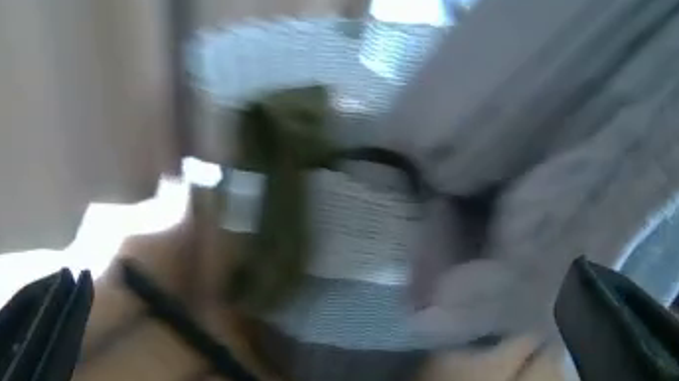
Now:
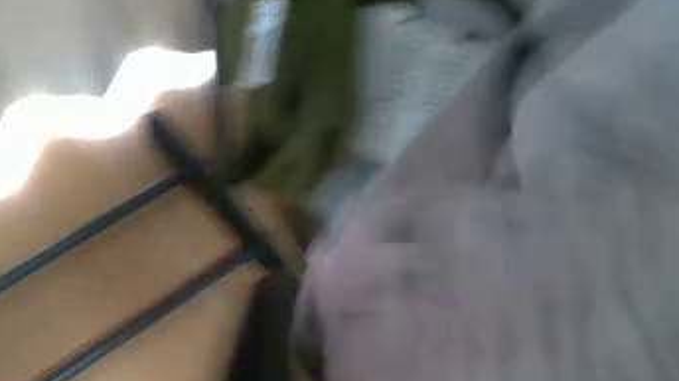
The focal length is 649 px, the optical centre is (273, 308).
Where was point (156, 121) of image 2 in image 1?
[126, 264]
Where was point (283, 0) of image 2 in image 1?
[254, 173]
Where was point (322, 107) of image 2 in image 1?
[285, 244]
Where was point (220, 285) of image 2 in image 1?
out of view
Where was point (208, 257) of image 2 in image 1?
[179, 375]
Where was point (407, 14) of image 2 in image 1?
[339, 174]
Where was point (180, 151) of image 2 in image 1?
[148, 287]
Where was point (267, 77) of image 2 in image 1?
[244, 226]
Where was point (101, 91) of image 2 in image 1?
[70, 241]
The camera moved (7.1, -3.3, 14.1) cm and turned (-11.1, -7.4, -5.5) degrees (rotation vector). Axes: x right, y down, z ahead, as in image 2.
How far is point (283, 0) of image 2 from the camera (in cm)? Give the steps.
In image 1: (254, 173)
Lens distortion: small
Without the rotation = (254, 173) rotated by (11.1, 7.4, 5.5) degrees = (360, 36)
Disparity in x = 360 - 283 = 77 px
Pixels from centre = 360 - 273 = 87 px
Depth = (focal length * move right - pixels from centre * move ahead) / disparity = (649 * 7.1 - 87 * 14.1) / 77 = (4607.9 - 1226.7) / 77 = 3381.2 / 77 = 43.9 cm
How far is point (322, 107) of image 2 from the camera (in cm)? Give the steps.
In image 1: (285, 244)
Lens distortion: small
Without the rotation = (285, 244) rotated by (11.1, 7.4, 5.5) degrees = (384, 117)
Disparity in x = 384 - 322 = 62 px
Pixels from centre = 384 - 273 = 111 px
Depth = (focal length * move right - pixels from centre * move ahead) / disparity = (649 * 7.1 - 111 * 14.1) / 62 = (4607.9 - 1565.1) / 62 = 3042.8 / 62 = 49.1 cm
